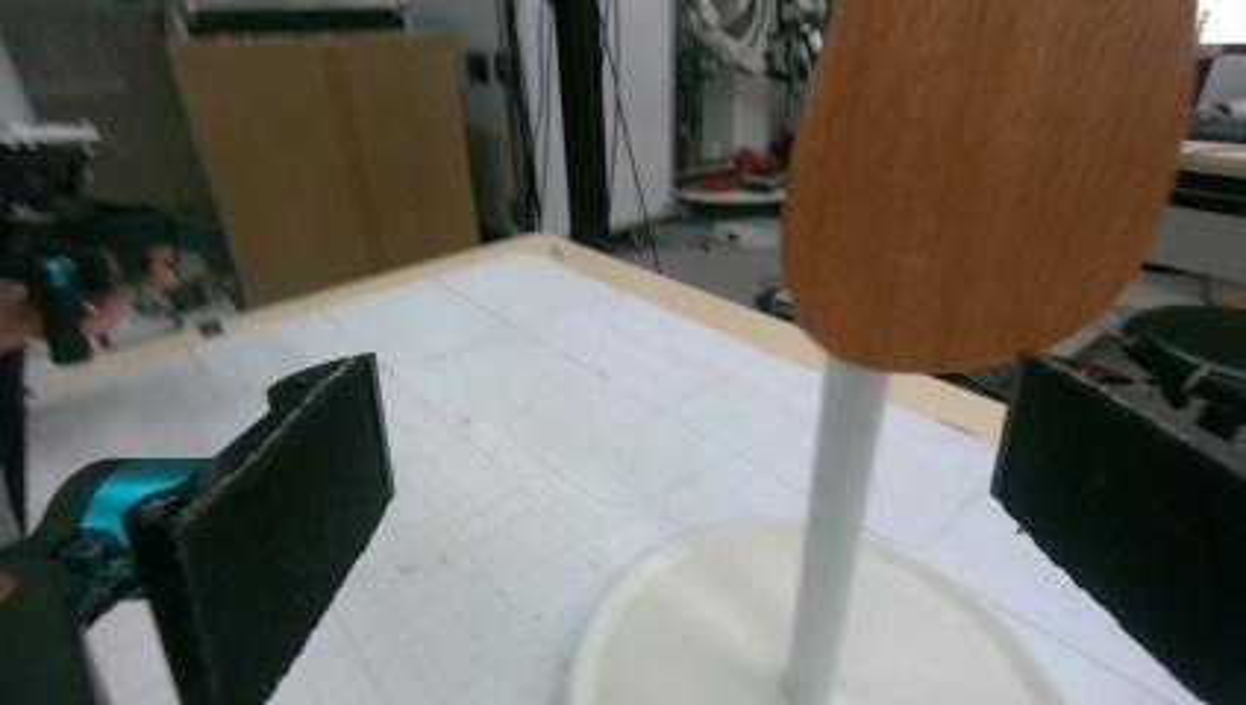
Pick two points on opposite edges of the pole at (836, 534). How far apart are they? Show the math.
Physical size ≈ 1.7 cm
Edge pixels: (806, 530), (858, 538)
Size in the image = √((858 - 806)² + (538 - 530)²) = 53 px
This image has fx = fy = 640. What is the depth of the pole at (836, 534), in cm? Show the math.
Distance = focal length · physical size / size in the image = 640 · 1.7 / 53 = 20.5 cm
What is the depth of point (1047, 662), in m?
0.272
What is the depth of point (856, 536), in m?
0.215
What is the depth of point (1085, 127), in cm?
13.9
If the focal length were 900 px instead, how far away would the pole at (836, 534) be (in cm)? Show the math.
Distance = focal length · physical size / size in the image = 900 · 1.7 / 53 = 28.9 cm
